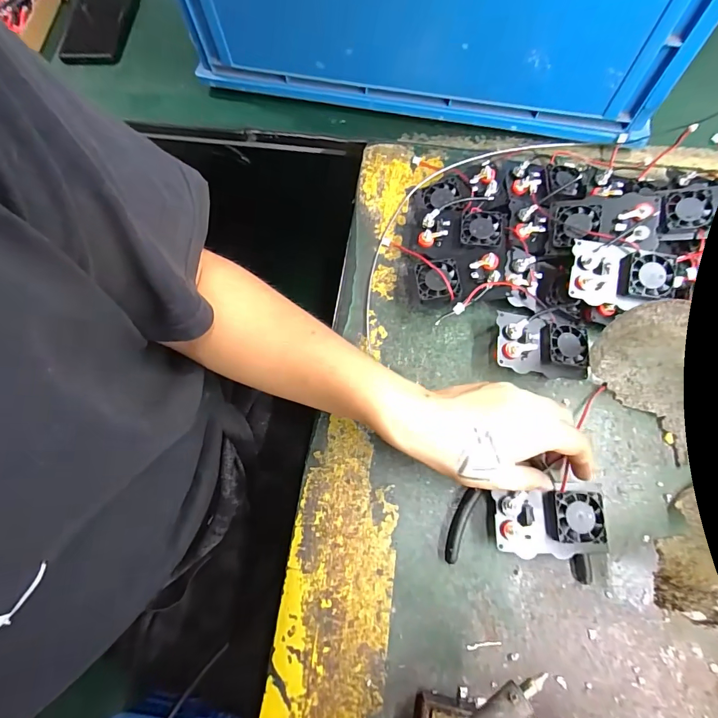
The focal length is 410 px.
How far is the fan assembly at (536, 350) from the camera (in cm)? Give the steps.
Edges: (496, 342), (589, 350)
Real size ≈ 8.9 cm
Size in the image = √((589 − 496)² + (350 − 342)²) = 93 px
Distance = focal length × real size ÷ size in the image = 410 × 8.9 ÷ 93 = 39.2 cm
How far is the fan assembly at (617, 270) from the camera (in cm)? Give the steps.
Edges: (571, 269), (676, 286)
Real size ≈ 10.1 cm
Size in the image = √((676 − 571)² + (286 − 269)²) = 106 px
Distance = focal length × real size ÷ size in the image = 410 × 10.1 ÷ 106 = 39.1 cm
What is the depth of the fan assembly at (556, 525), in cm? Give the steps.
Edges: (494, 520), (605, 520)
Real size ≈ 9.1 cm
Size in the image = 605 − 494 = 111 px
Distance = focal length × real size ÷ size in the image = 410 × 9.1 ÷ 111 = 33.6 cm
